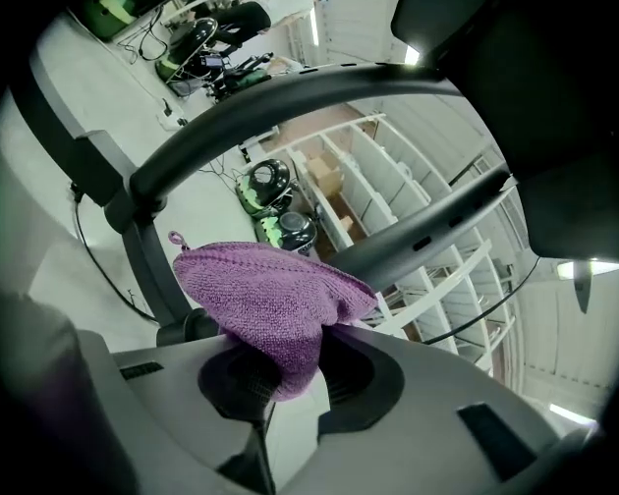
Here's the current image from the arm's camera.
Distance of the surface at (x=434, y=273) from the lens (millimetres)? 1457 millimetres
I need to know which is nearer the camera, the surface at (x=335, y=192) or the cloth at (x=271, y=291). the cloth at (x=271, y=291)
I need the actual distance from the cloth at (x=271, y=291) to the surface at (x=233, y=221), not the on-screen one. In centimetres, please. 76.4 centimetres
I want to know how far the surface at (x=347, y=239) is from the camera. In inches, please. 45.4 inches
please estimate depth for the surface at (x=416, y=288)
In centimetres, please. 118.7 centimetres
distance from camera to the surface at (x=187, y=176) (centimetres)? 12.7 centimetres
